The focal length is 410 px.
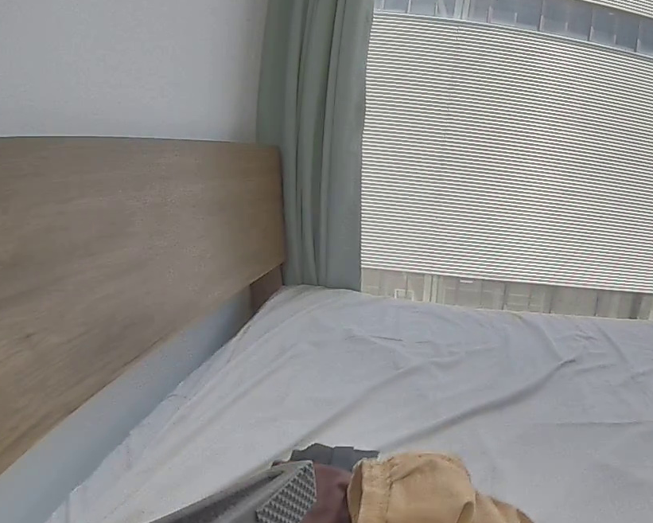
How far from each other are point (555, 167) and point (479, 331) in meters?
0.698

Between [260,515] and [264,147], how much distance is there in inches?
51.99

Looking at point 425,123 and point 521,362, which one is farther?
point 425,123

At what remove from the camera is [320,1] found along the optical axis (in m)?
1.230

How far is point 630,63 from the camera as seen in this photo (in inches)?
45.62

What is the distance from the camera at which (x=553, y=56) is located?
4.076 ft

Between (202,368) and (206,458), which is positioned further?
(202,368)

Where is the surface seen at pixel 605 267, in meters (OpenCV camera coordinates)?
(1.063, 0.026, 1.346)

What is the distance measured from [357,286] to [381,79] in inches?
29.46

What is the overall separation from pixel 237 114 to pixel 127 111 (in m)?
0.515

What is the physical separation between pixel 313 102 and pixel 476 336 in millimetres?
887

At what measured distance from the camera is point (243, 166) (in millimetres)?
1204

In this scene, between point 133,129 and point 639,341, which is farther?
point 639,341

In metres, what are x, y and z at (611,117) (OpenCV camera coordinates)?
(1.013, -0.560, 1.226)

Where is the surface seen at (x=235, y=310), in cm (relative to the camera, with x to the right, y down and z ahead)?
(-27.0, 14.2, 127.6)

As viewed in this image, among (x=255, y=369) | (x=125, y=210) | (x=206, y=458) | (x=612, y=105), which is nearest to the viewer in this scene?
(x=206, y=458)

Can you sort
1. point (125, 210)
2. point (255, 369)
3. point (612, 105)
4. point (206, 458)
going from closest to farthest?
point (206, 458) < point (125, 210) < point (255, 369) < point (612, 105)

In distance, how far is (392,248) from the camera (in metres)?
1.535

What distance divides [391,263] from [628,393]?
95.8 centimetres

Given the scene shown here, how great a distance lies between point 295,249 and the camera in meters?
1.492

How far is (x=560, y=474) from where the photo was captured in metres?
0.568

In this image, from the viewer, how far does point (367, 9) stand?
1.233 meters

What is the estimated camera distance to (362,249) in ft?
5.117
